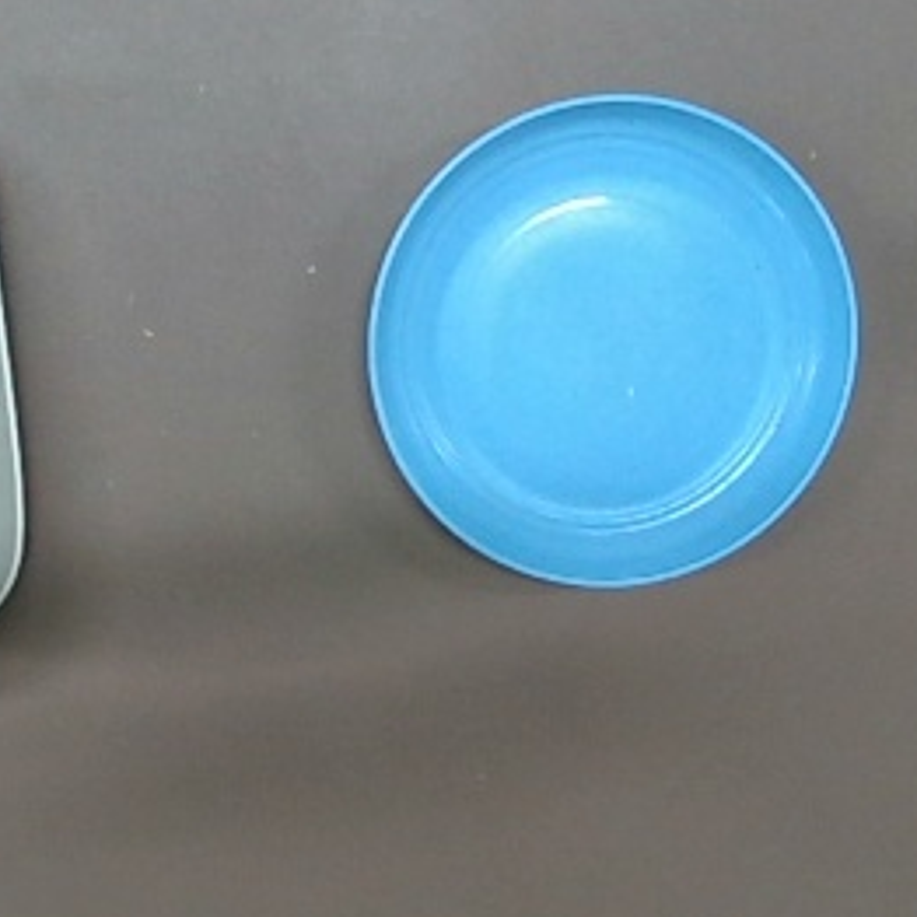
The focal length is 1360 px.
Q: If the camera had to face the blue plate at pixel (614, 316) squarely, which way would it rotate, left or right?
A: right
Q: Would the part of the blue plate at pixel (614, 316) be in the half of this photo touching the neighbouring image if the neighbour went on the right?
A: yes
